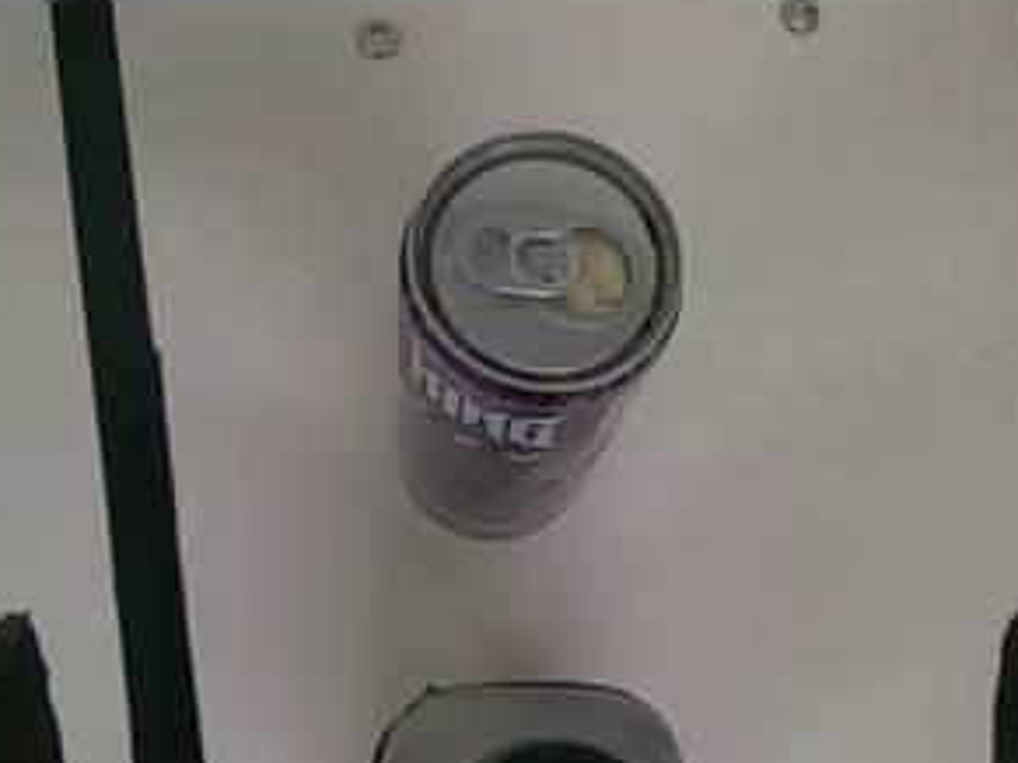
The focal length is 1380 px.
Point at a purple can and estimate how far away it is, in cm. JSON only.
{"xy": [540, 274], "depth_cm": 27.1}
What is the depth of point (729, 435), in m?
0.430
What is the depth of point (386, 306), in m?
0.419
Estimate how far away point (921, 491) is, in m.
0.437
